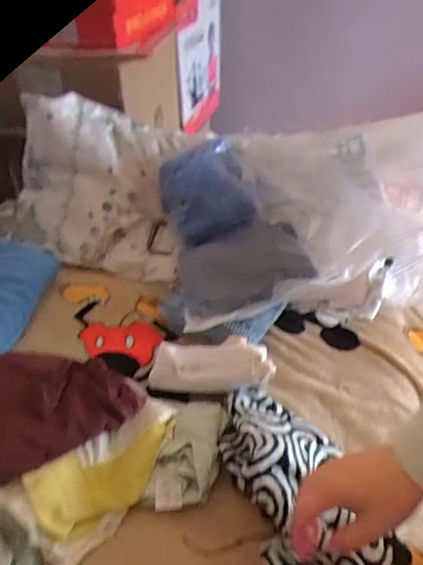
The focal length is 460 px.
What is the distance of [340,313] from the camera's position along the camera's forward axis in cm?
73.3

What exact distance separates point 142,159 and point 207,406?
493mm

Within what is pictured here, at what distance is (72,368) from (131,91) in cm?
91.5

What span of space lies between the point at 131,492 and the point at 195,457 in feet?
0.276

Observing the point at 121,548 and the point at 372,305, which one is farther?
the point at 372,305

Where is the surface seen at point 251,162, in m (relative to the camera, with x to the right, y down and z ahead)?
(0.071, -0.212, 0.822)

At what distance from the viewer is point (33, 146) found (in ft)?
2.788

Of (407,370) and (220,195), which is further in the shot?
(220,195)

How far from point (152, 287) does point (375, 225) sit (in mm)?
378

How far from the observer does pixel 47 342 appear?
0.702 m

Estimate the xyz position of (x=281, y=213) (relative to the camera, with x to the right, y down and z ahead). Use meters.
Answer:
(0.112, -0.109, 0.736)

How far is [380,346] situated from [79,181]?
59.3 centimetres

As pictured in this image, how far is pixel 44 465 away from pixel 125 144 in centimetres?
59.1

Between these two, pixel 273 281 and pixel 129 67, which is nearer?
pixel 273 281

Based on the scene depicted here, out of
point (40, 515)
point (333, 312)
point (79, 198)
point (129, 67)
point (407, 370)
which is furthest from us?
point (129, 67)

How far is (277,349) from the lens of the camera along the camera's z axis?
26.82 inches

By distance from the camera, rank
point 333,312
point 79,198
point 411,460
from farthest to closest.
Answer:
point 79,198 → point 333,312 → point 411,460

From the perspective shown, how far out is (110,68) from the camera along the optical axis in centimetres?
97.5

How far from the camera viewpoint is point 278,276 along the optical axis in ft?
2.189

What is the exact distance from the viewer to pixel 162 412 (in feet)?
1.861

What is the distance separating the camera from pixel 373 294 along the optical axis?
2.437 feet

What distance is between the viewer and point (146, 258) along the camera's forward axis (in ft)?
2.662

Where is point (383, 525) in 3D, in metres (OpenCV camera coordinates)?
(0.127, 0.179, 0.328)
